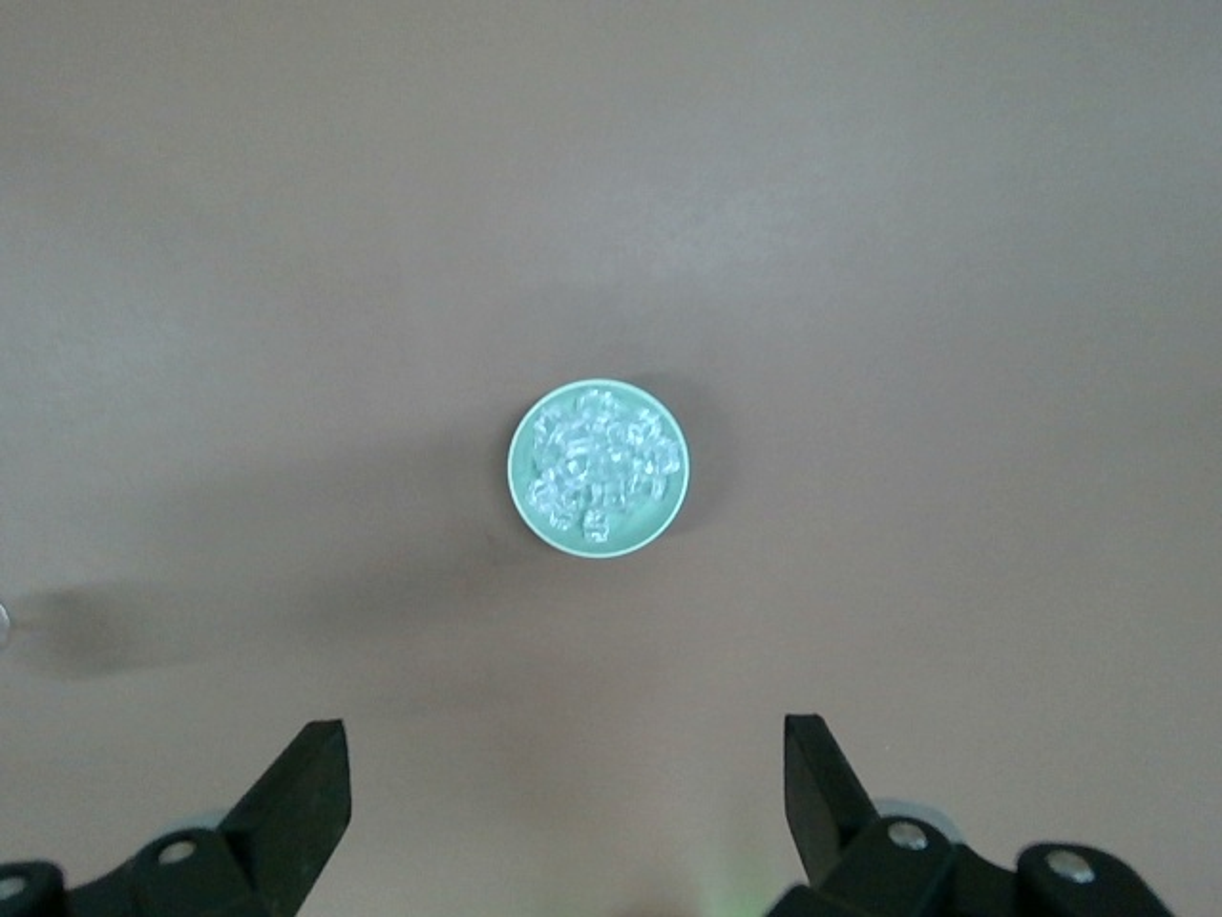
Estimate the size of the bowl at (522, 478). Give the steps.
Real size: about 13.6 cm
Edge pixels: (508, 469), (690, 469)
Apparent size = 690 - 508 = 182 px
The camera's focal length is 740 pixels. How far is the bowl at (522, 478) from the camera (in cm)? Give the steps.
Distance from the camera = focal length * real size / apparent size = 740 * 13.6 / 182 = 55.3 cm
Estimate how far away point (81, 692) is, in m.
0.64
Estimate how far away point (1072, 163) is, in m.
0.56
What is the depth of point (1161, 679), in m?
0.64
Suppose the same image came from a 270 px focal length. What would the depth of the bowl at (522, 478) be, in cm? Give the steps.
Distance from the camera = focal length * real size / apparent size = 270 * 13.6 / 182 = 20.2 cm
